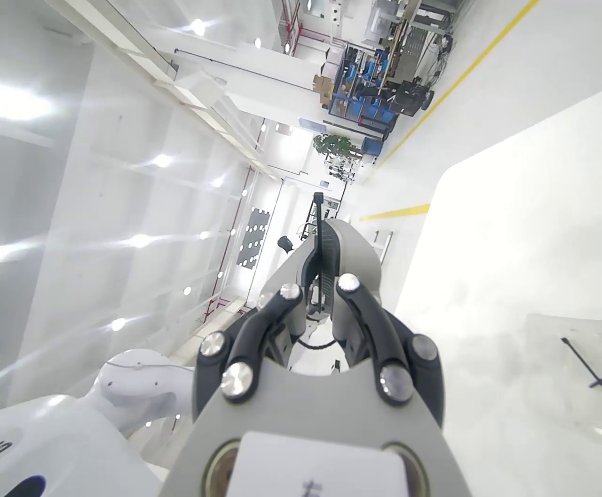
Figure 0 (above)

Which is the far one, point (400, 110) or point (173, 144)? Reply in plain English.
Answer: Of point (400, 110) and point (173, 144), the one with the larger depth is point (173, 144).
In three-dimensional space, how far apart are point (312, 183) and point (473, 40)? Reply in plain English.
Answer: The Euclidean distance from point (312, 183) to point (473, 40) measures 5.22 meters.
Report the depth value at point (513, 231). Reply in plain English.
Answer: In camera coordinates, point (513, 231) has a depth of 0.33 meters.
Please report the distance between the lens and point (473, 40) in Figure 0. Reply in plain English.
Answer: The camera sees point (473, 40) in Figure 0 at a depth of 2.23 meters.
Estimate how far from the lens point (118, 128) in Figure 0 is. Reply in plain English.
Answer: Point (118, 128) in Figure 0 is at a depth of 3.85 meters.
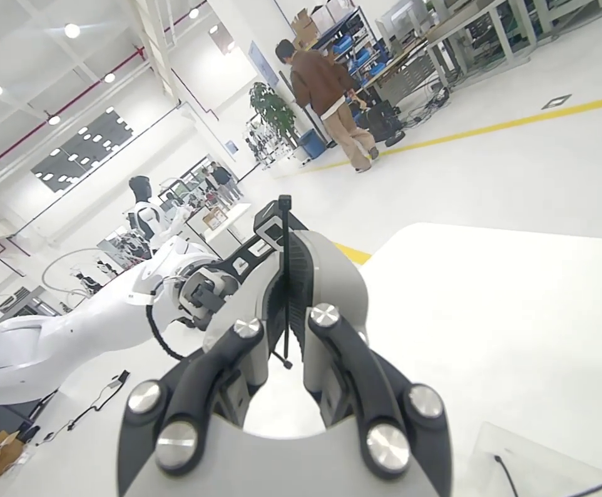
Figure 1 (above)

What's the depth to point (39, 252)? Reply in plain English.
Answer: Along the camera's viewing axis, point (39, 252) is 5.38 meters out.
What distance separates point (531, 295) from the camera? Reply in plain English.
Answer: In camera coordinates, point (531, 295) has a depth of 0.39 meters.
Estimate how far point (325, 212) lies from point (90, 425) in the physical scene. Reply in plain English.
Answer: The Euclidean distance from point (90, 425) to point (325, 212) measures 3.20 meters.
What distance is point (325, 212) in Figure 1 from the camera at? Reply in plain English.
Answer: The distance from the camera to point (325, 212) in Figure 1 is 3.08 meters.
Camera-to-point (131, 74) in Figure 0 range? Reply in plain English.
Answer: Seen from the camera, point (131, 74) in Figure 0 lies at a depth of 3.85 meters.
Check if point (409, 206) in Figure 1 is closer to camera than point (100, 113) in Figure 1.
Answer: Yep
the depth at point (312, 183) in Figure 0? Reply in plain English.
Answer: Seen from the camera, point (312, 183) in Figure 0 lies at a depth of 7.09 meters.
